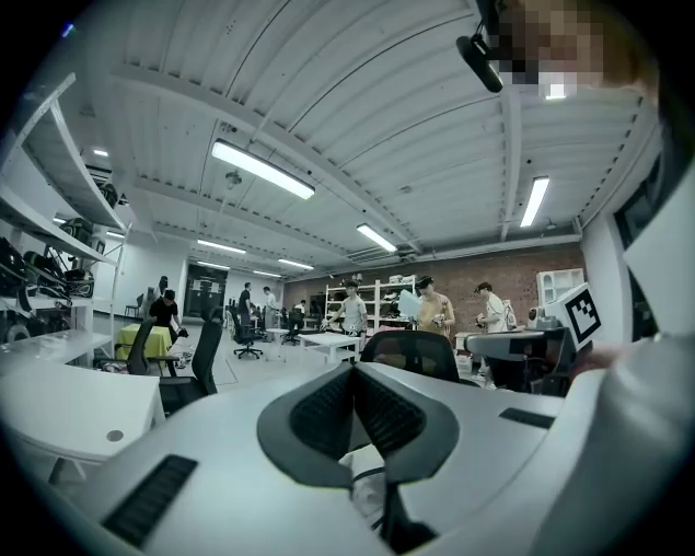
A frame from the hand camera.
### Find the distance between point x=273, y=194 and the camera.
2.33m.

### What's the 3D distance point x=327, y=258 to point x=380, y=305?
2.24m.

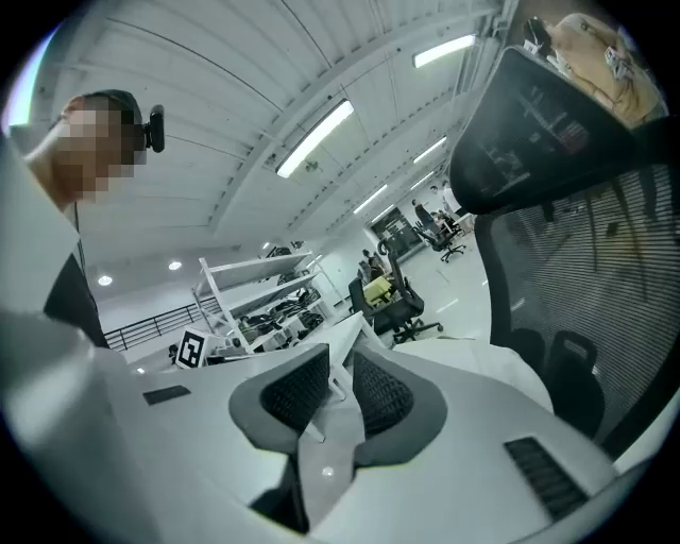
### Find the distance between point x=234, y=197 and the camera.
1.77m.

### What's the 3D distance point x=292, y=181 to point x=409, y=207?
4.01m.

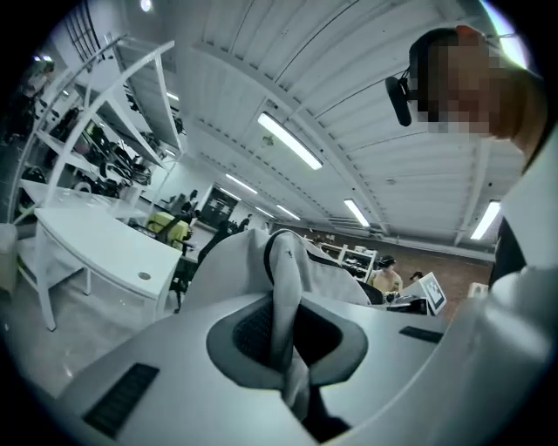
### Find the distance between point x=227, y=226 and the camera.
1.53m.

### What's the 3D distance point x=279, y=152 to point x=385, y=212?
2.93m.

